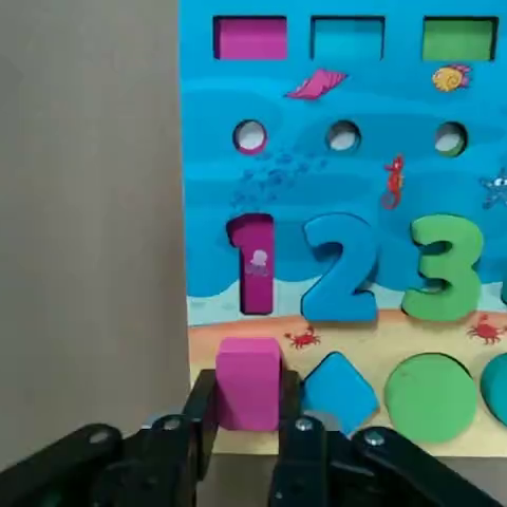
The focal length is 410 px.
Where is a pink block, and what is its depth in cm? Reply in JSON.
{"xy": [247, 361], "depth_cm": 14.6}
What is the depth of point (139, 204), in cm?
15.4
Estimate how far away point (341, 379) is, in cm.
15.6
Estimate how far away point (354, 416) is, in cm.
15.8
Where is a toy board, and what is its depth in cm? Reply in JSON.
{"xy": [395, 180], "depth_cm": 14.4}
